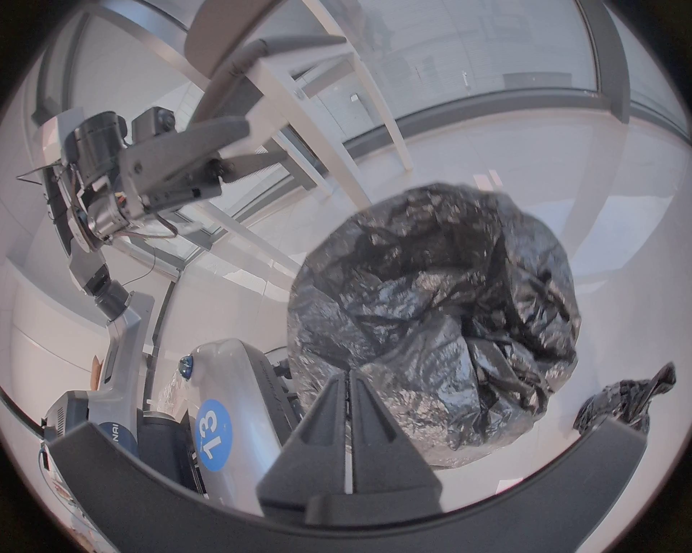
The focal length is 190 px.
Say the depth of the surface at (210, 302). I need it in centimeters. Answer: 101.9 centimeters
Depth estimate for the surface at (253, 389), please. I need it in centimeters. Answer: 21.2 centimeters
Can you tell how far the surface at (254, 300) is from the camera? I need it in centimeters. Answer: 71.6 centimeters
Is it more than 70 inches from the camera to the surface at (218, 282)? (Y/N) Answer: N
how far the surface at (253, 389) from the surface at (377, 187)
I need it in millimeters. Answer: 630 millimeters
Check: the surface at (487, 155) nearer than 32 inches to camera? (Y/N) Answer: Y
